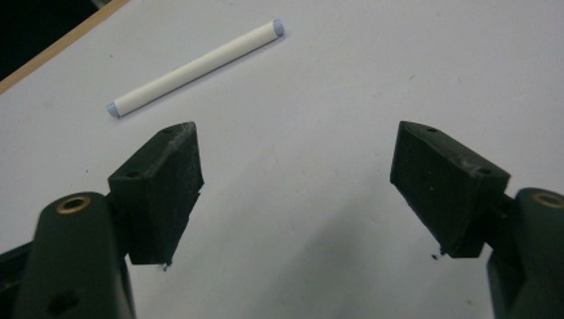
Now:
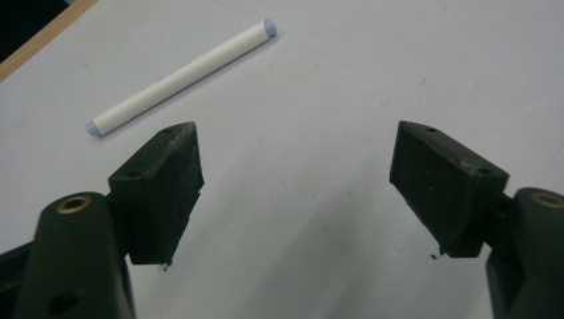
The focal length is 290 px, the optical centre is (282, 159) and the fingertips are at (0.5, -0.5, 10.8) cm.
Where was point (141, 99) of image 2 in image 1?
[158, 84]
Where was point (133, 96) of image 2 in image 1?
[152, 81]
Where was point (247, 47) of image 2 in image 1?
[256, 43]
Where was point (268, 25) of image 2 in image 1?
[276, 25]
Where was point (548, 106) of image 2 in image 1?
[526, 102]
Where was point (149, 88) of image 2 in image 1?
[166, 75]
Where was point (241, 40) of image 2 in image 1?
[251, 37]
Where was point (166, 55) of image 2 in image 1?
[185, 49]
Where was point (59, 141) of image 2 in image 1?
[82, 120]
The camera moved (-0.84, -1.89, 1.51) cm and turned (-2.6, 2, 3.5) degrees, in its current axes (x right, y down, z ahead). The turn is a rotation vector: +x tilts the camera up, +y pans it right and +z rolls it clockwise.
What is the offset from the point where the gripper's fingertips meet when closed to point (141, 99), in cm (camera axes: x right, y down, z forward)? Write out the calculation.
Same point in image 1: (158, 84)
Lens distortion: small
With the camera's turn undone = (158, 84) rotated by (2.6, -2, -3.5) degrees = (139, 77)
Disparity in y = 77 − 99 = -22 px
Pixels from centre = 77 − 159 = -82 px
Depth = (focal length × move down − pixels from centre × move ahead) ÷ disparity = (290 × (-1.89) − (-82) × 1.51) ÷ (-22) = (-548.1 − (-123.82)) ÷ (-22) = -424.28 ÷ (-22) = 19.3 cm
Right of the camera = (x − centre x) × depth ÷ focal length = (141 − 282) × 19.3 ÷ 290 = -9.4 cm
Down from the camera = (y − centre y) × depth ÷ focal length = (99 − 159) × 19.3 ÷ 290 = -4.0 cm
Offset = (right, down, depth) − fingertips = (-9.4, -4.0, 19.3) − (0.5, -0.5, 10.8) = (-9.9, -3.5, 8.5) cm
If I closed now, would that point be between the fingertips? no
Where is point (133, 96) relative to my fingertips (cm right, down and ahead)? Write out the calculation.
Same point in image 1: (152, 81)
Lens distortion: small
With the camera's turn undone = (152, 81) rotated by (2.6, -2, -3.5) degrees = (133, 74)
Disparity in y = 74 − 96 = -22 px
Pixels from centre = 74 − 159 = -85 px
Depth = (focal length × move down − pixels from centre × move ahead) ÷ disparity = (290 × (-1.89) − (-85) × 1.51) ÷ (-22) = (-548.1 − (-128.35)) ÷ (-22) = -419.75 ÷ (-22) = 19.1 cm
Right of the camera = (x − centre x) × depth ÷ focal length = (133 − 282) × 19.1 ÷ 290 = -9.8 cm
Down from the camera = (y − centre y) × depth ÷ focal length = (96 − 159) × 19.1 ÷ 290 = -4.1 cm
Offset = (right, down, depth) − fingertips = (-9.8, -4.1, 19.1) − (0.5, -0.5, 10.8) = (-10.3, -3.6, 8.3) cm
If I closed now, would that point be between the fingertips? no
